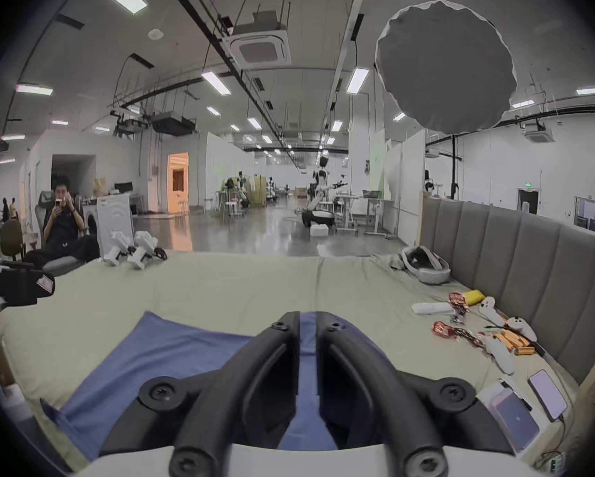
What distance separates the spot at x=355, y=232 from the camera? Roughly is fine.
roughly 154 inches
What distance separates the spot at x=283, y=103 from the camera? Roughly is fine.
roughly 255 inches
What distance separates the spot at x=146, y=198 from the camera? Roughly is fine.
roughly 226 inches
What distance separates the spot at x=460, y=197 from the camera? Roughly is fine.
roughly 253 inches
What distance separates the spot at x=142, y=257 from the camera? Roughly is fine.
roughly 32 inches
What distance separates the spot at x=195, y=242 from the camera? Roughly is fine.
roughly 126 inches
